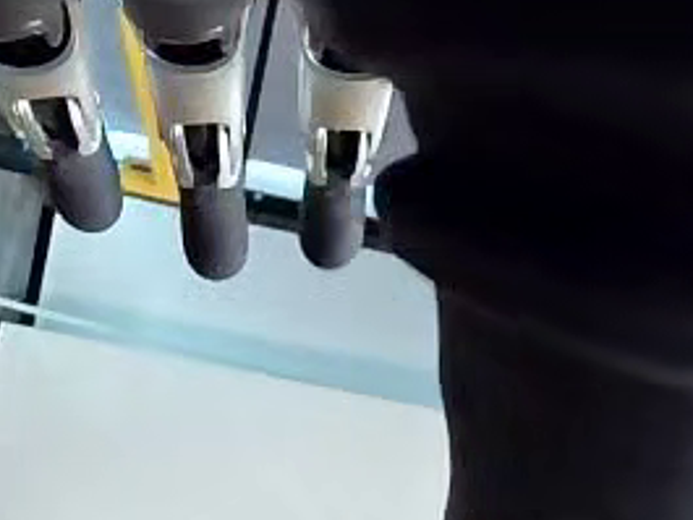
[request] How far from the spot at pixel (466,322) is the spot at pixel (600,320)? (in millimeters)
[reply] 14
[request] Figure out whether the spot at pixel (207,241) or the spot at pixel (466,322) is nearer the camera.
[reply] spot at pixel (466,322)
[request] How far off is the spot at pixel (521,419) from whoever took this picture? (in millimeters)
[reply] 73
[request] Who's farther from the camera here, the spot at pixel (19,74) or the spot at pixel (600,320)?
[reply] spot at pixel (19,74)
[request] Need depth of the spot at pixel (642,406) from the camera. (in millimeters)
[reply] 66
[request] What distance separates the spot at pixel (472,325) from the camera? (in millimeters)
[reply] 72
